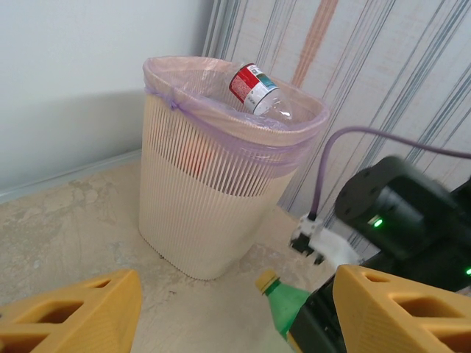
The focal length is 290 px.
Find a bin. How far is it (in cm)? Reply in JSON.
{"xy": [218, 169], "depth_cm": 34.3}
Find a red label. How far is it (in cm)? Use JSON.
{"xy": [244, 81], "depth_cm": 48.1}
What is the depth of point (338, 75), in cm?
62.4
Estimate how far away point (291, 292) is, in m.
0.349
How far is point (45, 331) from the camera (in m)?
0.059
